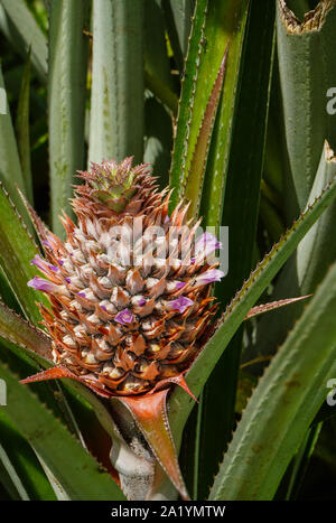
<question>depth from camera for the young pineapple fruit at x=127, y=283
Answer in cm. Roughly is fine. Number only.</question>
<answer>43</answer>
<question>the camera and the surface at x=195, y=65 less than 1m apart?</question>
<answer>yes</answer>
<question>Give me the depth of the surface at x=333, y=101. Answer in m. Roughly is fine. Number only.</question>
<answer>0.54</answer>
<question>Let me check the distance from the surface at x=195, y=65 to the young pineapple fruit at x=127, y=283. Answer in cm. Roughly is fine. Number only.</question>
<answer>16</answer>
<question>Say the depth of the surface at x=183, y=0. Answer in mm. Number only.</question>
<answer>587</answer>
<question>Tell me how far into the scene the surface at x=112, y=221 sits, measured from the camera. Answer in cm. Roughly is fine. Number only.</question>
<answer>43</answer>
